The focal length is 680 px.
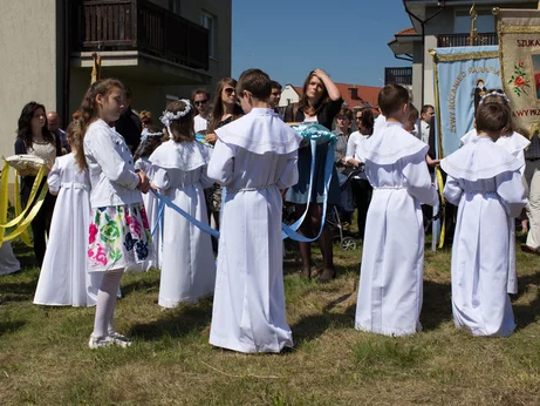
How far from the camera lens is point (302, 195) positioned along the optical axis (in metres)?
6.93

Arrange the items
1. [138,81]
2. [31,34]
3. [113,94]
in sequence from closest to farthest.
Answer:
[113,94], [31,34], [138,81]

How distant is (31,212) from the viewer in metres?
7.39

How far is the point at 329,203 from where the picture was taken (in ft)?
24.6

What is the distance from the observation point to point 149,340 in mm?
5309

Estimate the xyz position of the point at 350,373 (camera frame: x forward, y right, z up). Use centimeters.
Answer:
(446, 53, -112)

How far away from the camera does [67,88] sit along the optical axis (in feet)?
50.5

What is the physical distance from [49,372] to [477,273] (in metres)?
3.28

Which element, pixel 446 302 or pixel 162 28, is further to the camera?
pixel 162 28

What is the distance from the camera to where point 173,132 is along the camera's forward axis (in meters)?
6.49

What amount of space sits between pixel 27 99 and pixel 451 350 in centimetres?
1285

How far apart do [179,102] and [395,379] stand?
346 cm

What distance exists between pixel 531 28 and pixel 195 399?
6.68 m

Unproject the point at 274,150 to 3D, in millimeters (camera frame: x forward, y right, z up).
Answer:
(4786, 33, 367)

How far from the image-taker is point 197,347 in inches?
199

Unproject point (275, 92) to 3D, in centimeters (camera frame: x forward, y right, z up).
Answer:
(611, 5, 100)

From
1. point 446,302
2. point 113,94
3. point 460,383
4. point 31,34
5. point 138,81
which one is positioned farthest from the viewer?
point 138,81

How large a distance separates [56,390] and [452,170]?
11.0 feet

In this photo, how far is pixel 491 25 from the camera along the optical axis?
30.7 m

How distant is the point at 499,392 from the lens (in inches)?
161

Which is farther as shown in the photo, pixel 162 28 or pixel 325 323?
pixel 162 28

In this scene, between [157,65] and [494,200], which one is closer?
[494,200]

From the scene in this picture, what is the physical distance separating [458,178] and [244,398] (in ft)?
8.39
